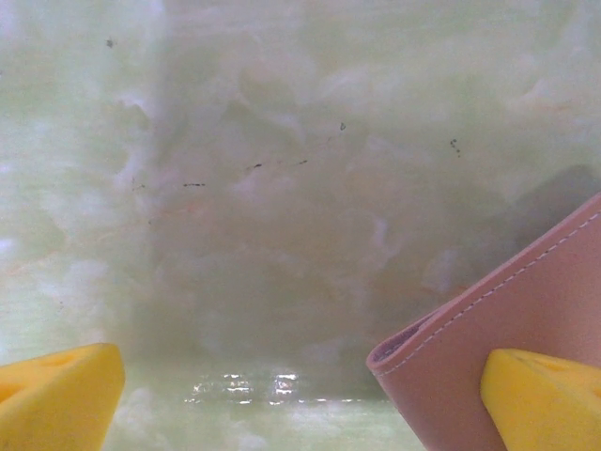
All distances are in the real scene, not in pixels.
The distance separating pixel (373,194) and pixel (421,368) is roughly 0.04 metres.
Along the camera's viewing axis, pixel (172,351) is 0.10 metres out.
The range from the camera to pixel (59,40) is 0.09 metres.
In this image, the depth of pixel (373,194) is roughly 0.10 metres.
The estimated depth of pixel (111,284) from the camera is 0.10 metres.
From the viewpoint of this photo, pixel (421,368) is 0.09 metres away.
Going straight from pixel (196,102) to pixel (444,260) covers 0.08 metres.
